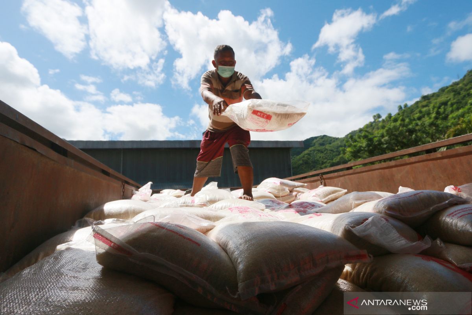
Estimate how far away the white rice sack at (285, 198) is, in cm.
347.1
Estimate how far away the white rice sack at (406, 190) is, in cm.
209.6
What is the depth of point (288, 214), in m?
1.738
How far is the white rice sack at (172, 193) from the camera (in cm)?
435.2
